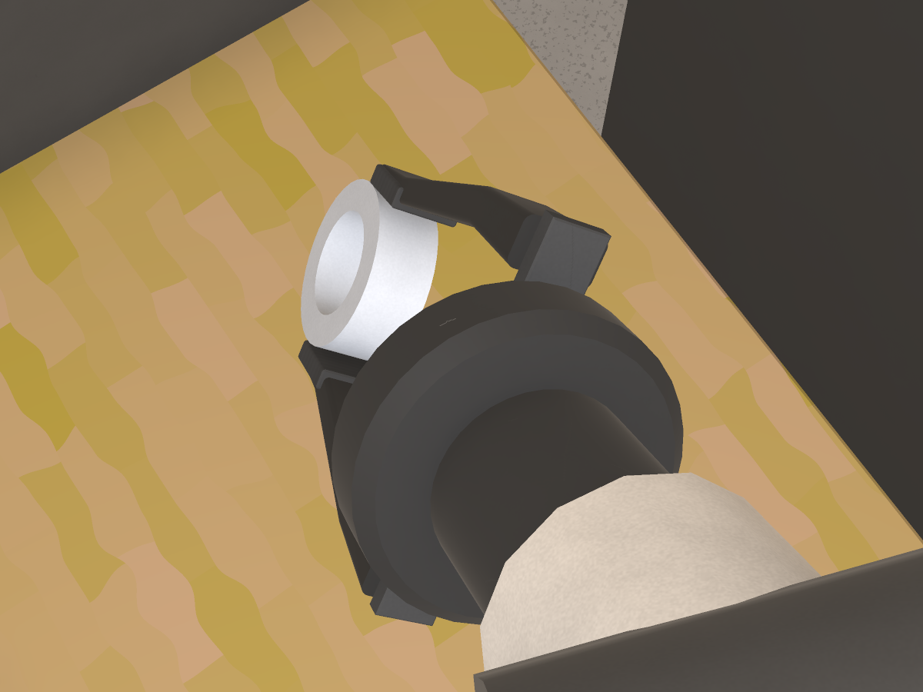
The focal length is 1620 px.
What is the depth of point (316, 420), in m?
0.720
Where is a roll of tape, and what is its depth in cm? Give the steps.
Pixel: (378, 279)
Endpoints: (342, 352), (391, 207)
Size in pixels = √((391 − 342)² + (352 − 207)²) = 153 px
Real size ≈ 4.5 cm
Distance = focal length × real size / size in pixels = 1620 × 4.5 / 153 = 47.6 cm
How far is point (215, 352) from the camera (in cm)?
73.1
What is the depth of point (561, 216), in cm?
37.7
